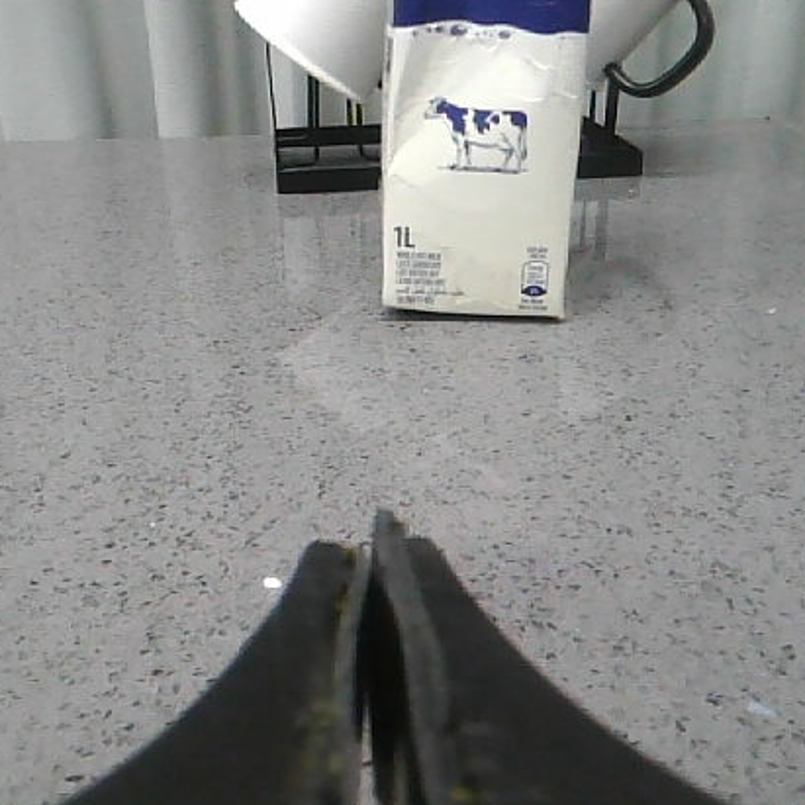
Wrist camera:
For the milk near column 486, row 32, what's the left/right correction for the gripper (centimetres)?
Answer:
It comes to 5 cm right.
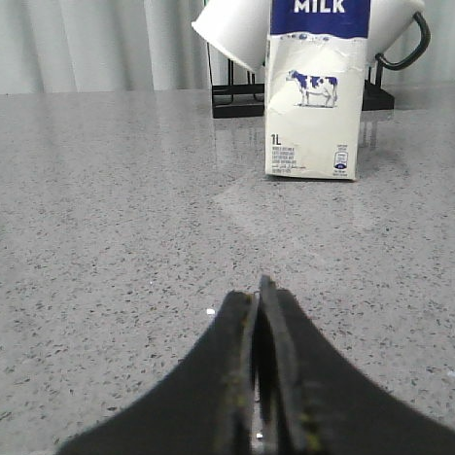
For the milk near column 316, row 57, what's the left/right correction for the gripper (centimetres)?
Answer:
It comes to 5 cm right.
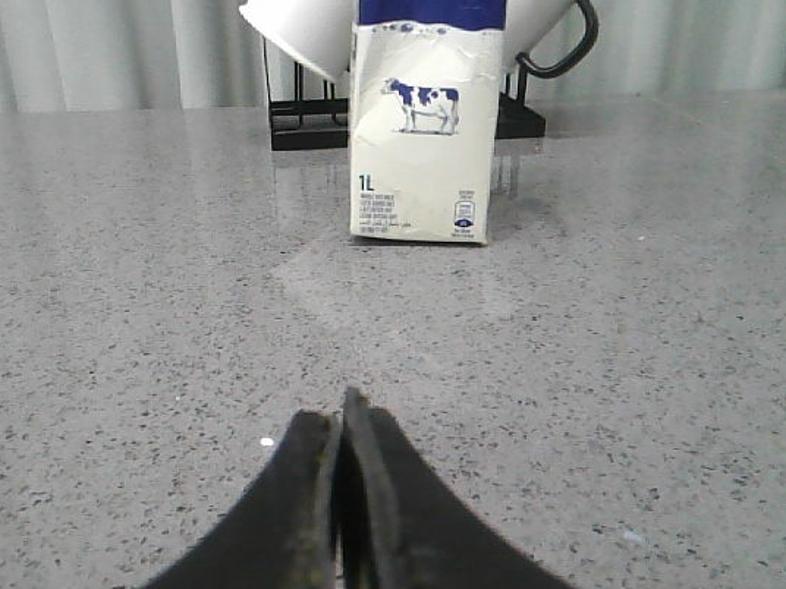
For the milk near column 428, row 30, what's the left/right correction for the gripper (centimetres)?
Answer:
It comes to 5 cm right.
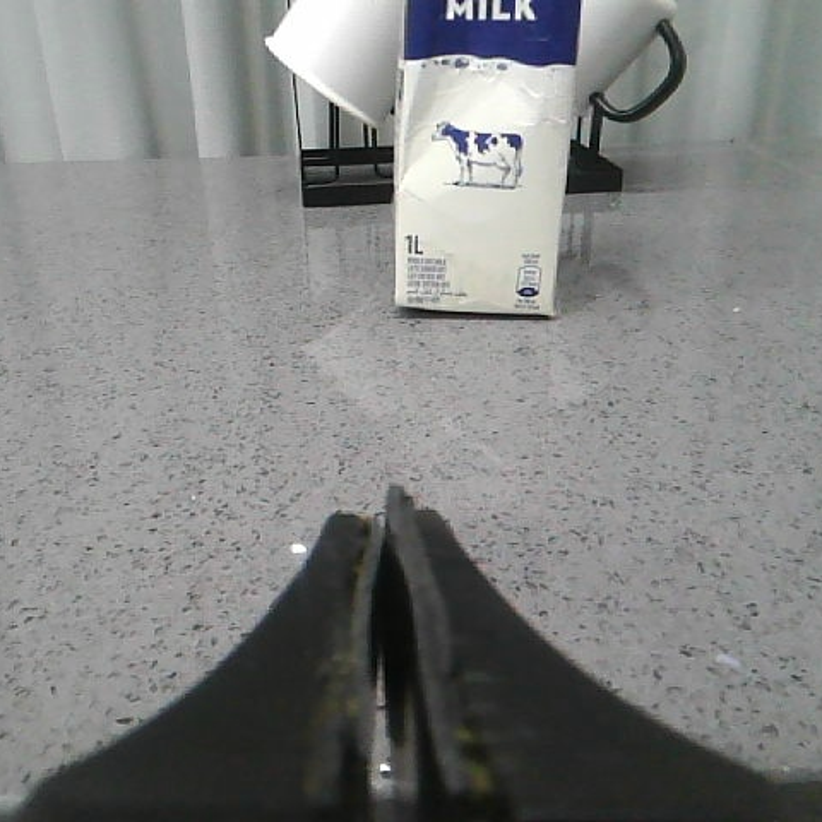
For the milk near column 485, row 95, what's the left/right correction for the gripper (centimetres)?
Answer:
It comes to 5 cm right.
